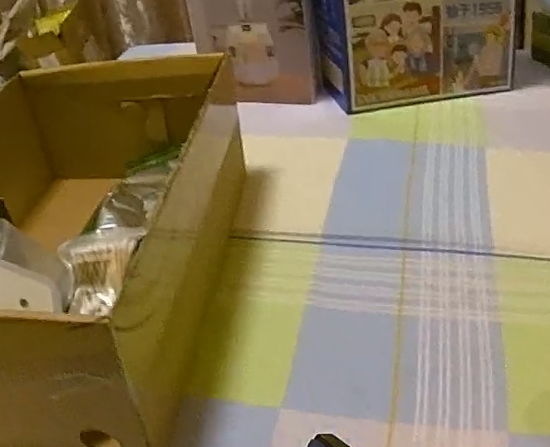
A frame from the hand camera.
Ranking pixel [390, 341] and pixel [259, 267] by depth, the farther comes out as pixel [259, 267].
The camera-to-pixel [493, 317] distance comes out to 434 mm.
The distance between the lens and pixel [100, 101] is 568 mm.
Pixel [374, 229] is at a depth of 526 mm.
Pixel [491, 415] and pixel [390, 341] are 90 mm apart.
